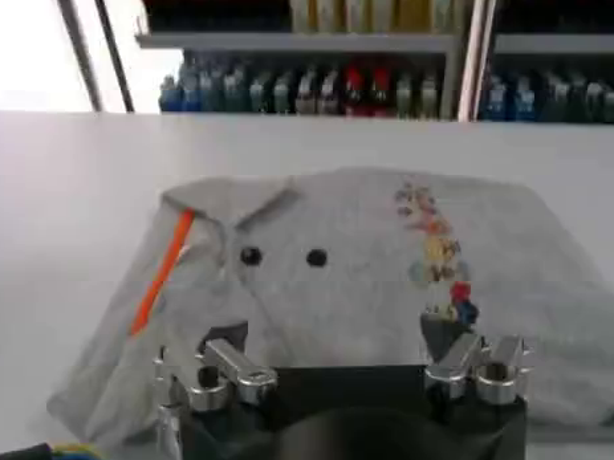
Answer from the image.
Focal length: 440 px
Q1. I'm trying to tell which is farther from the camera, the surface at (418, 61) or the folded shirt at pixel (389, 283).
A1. surface at (418, 61)

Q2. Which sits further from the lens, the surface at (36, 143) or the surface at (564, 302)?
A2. surface at (36, 143)

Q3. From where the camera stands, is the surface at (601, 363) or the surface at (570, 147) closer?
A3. surface at (601, 363)

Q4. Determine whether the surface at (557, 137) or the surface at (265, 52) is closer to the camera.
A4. surface at (557, 137)

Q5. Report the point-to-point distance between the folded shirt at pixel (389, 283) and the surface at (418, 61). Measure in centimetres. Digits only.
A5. 125.4

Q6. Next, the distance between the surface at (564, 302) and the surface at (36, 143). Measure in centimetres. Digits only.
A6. 54.2

